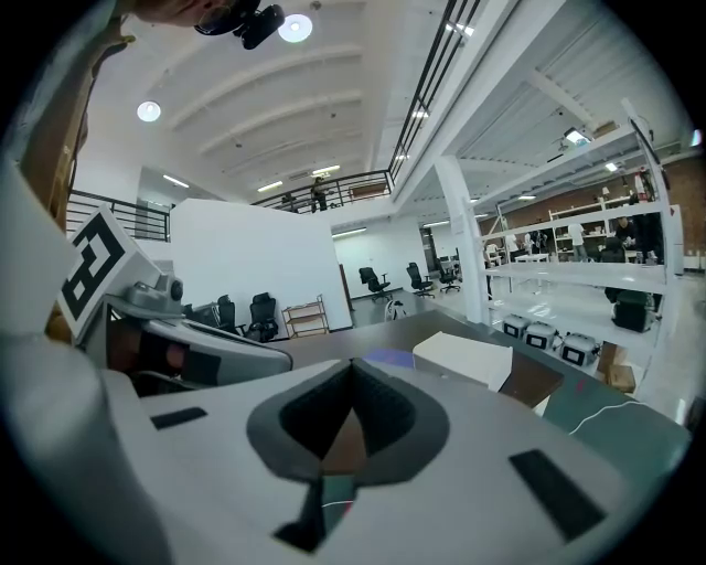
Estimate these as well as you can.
Input: Find the depth of the spot at pixel 391,172. Answer in a sentence.
Output: The depth is 4.29 m.
Input: Along the viewing direction, how far away is the spot at pixel 234,330? Answer in a sentence.
Output: The spot at pixel 234,330 sits about 2.31 m away.
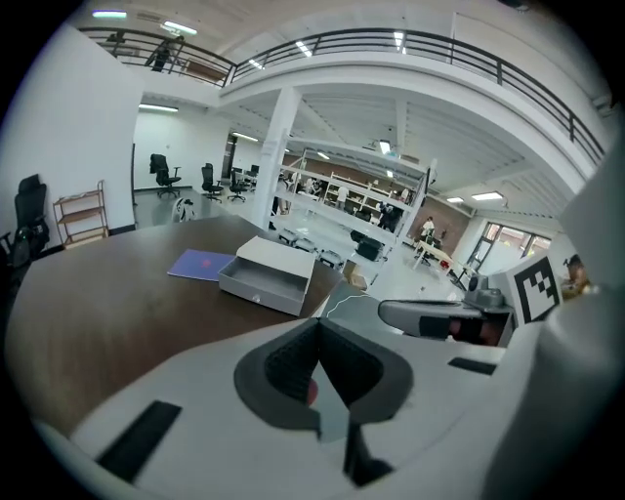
Input: Find the depth of the spot at pixel 423,312. Answer in a sentence.
Output: The depth is 0.12 m.
Input: Along the viewing direction, how far away is the spot at pixel 366,227? Answer in a sentence.
Output: The spot at pixel 366,227 sits about 1.82 m away.
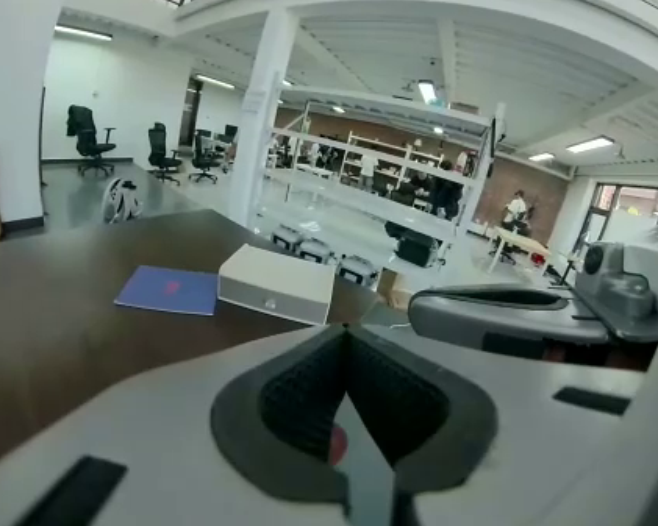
Input: Find the depth of the spot at pixel 535,102. Answer in a sentence.
Output: The depth is 2.14 m.
Input: Along the viewing direction, how far away is the spot at pixel 288,216? Answer in a sentence.
Output: The spot at pixel 288,216 sits about 2.40 m away.
